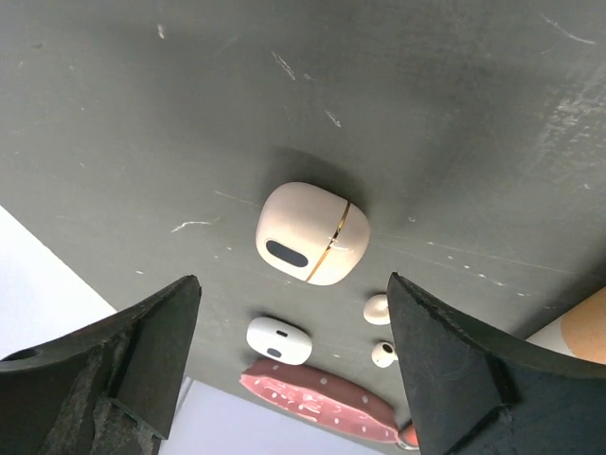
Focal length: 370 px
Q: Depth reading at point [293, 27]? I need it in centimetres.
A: 10.0
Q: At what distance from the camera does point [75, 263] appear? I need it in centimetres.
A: 37.5
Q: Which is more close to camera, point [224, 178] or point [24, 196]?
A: point [224, 178]
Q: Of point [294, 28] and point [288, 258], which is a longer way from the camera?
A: point [288, 258]
